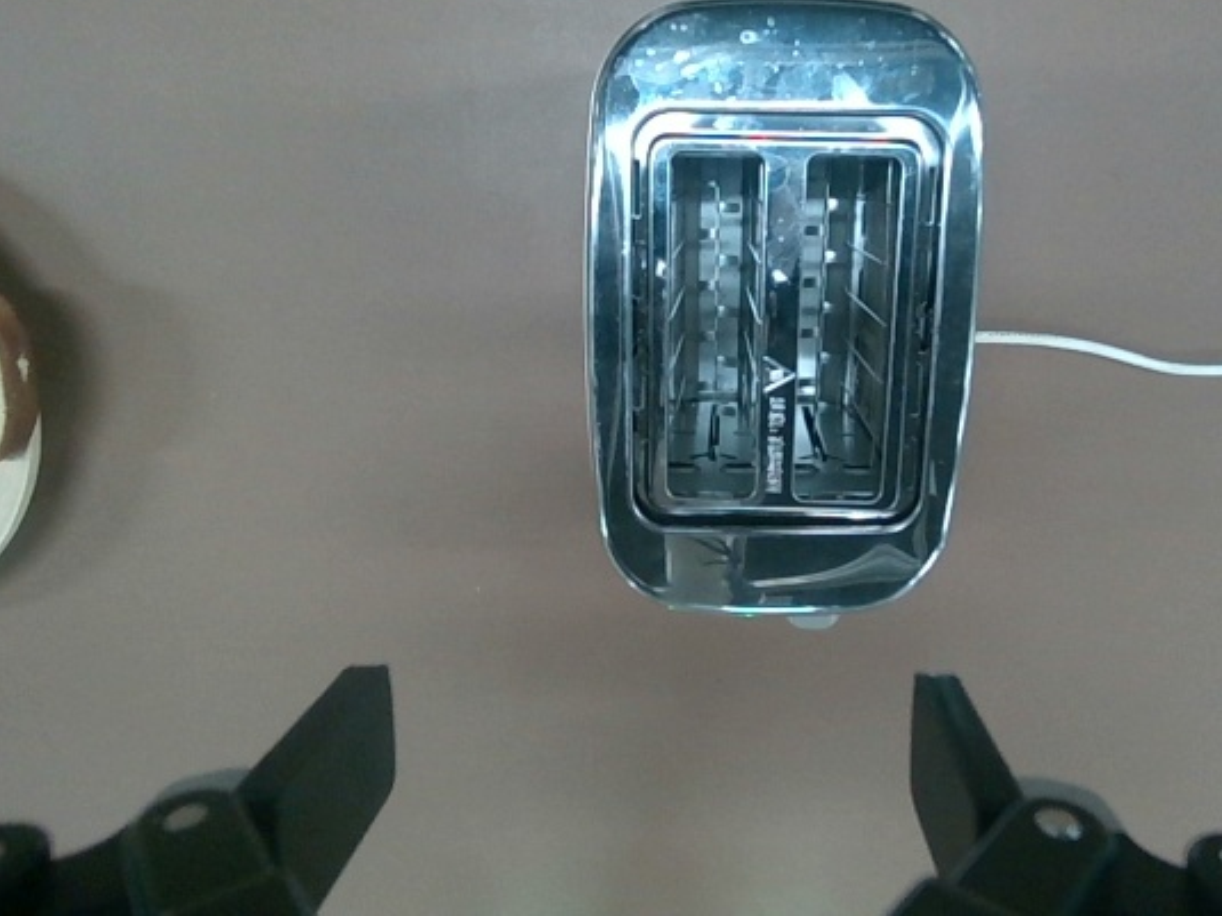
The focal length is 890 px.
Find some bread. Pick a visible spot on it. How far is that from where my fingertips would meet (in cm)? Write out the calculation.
Where the fingertips would meet: at (660, 693), depth: about 16.4 cm
Bread: at (10, 389), depth: about 48.2 cm
Ahead = object depth - fingertip depth = 48.2 - 16.4 = 31.8 cm
Right of the fingertips: about -38.0 cm
Down from the fingertips: about -5.0 cm
Total distance = sqrt(ahead^2 + right^2 + down^2) = sqrt(31.8^2 + (-38.0)^2 + (-5.0)^2) = 49.8 cm
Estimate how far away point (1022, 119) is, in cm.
50.3
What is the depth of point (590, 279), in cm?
34.8
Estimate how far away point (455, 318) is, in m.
0.53
